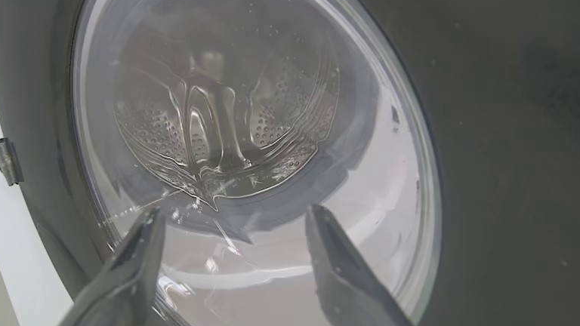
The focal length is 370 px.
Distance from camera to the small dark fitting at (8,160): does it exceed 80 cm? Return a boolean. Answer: false
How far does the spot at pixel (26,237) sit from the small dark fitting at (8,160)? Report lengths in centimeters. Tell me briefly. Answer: ~12 cm
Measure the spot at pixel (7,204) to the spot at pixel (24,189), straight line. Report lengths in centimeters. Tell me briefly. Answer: Approximately 6 cm.
